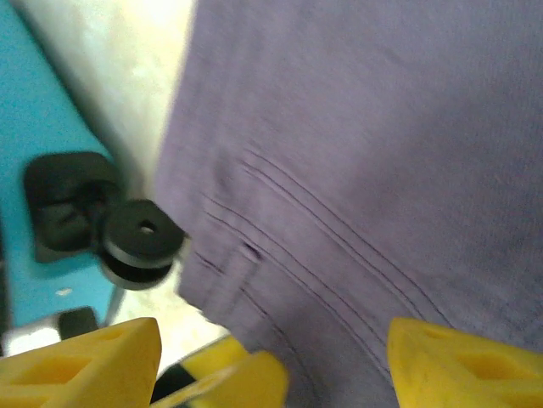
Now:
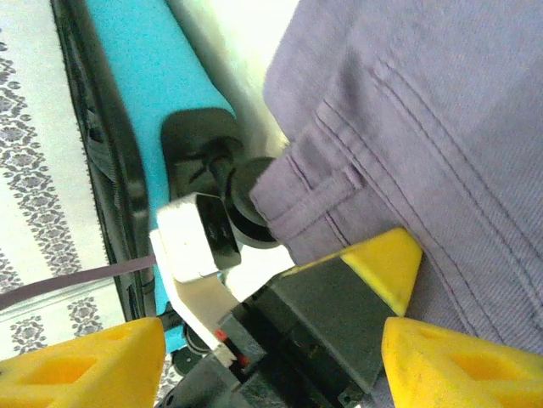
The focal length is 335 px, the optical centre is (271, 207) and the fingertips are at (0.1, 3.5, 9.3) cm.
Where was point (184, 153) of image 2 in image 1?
[50, 198]
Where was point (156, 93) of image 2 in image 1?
[14, 135]
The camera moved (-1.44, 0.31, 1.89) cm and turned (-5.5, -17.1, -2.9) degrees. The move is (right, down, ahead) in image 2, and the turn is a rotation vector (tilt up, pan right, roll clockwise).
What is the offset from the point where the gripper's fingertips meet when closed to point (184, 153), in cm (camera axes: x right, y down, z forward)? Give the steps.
In image 1: (50, 198)
Lens distortion: small, but the parallax is too slight for a reliable depth
Depth ≈ 24.0 cm
Right of the camera = (x - centre x) * depth / focal length = (184 - 271) * 24.0 / 335 = -6.2 cm
Down from the camera = (y - centre y) * depth / focal length = (153 - 207) * 24.0 / 335 = -3.9 cm
From the fingertips = (right, down, depth) - fingertips = (-6.2, -3.9, 24.0) - (0.1, 3.5, 9.3) = (-6.3, -7.4, 14.7) cm
Between the fingers? no
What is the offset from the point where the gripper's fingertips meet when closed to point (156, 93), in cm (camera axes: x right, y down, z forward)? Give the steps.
In image 1: (14, 135)
Lens distortion: small, but the parallax is too slight for a reliable depth
Depth ≈ 24.6 cm
Right of the camera = (x - centre x) * depth / focal length = (156 - 271) * 24.6 / 335 = -8.4 cm
Down from the camera = (y - centre y) * depth / focal length = (93 - 207) * 24.6 / 335 = -8.4 cm
From the fingertips = (right, down, depth) - fingertips = (-8.4, -8.4, 24.6) - (0.1, 3.5, 9.3) = (-8.5, -11.9, 15.3) cm
Between the fingers? no
